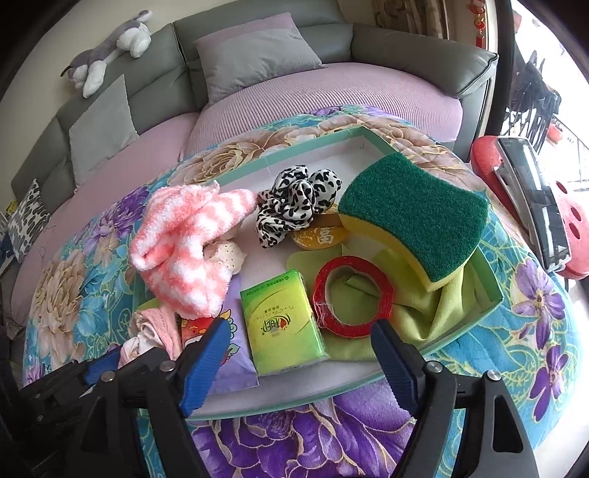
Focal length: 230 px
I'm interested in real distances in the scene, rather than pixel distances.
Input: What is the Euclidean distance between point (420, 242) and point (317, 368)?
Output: 10.6 cm
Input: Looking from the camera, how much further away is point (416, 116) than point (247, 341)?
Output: My estimate is 28.9 cm.
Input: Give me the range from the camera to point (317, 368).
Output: Somewhere near 14.3 cm.
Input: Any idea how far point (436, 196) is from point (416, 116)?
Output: Looks like 49.3 cm.
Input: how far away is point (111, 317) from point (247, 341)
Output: I get 21.3 cm.
